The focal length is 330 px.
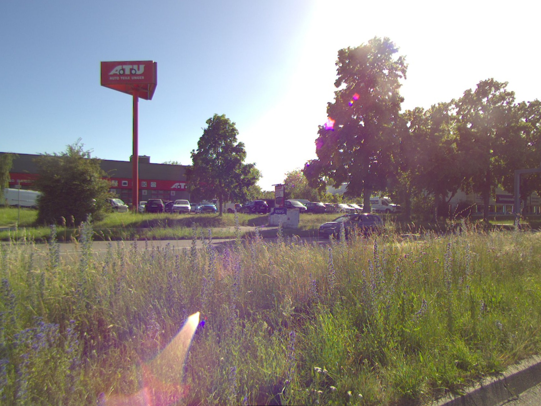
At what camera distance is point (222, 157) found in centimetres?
2709

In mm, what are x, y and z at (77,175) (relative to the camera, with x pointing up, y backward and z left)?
(1930, -24689, 14129)

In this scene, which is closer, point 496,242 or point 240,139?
point 496,242

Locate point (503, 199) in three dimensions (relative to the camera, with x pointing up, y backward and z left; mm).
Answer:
(539, -59297, -42026)

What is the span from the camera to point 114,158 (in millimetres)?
51137

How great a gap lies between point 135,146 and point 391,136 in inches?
939

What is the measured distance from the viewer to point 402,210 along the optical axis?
44222 millimetres

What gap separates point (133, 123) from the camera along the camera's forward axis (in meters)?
32.7

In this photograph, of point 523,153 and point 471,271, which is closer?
point 471,271

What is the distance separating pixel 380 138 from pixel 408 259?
24.6m

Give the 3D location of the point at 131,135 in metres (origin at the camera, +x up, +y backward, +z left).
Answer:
(6.29, -32.53, 13.51)

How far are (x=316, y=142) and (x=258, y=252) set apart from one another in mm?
27100

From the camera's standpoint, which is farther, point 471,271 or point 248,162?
point 248,162

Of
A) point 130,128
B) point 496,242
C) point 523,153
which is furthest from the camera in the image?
point 523,153

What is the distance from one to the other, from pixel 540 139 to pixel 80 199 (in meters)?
52.9

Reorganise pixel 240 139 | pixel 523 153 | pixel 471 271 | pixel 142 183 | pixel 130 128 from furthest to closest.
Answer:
pixel 142 183, pixel 523 153, pixel 130 128, pixel 240 139, pixel 471 271

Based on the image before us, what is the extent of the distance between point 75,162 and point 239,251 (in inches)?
964

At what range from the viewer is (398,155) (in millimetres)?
29951

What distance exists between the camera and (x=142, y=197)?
5307cm

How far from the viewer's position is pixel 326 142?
2884 cm

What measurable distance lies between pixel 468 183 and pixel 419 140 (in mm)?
14813

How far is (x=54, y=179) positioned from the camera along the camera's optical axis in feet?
79.1

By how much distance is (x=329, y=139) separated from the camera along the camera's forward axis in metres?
27.8
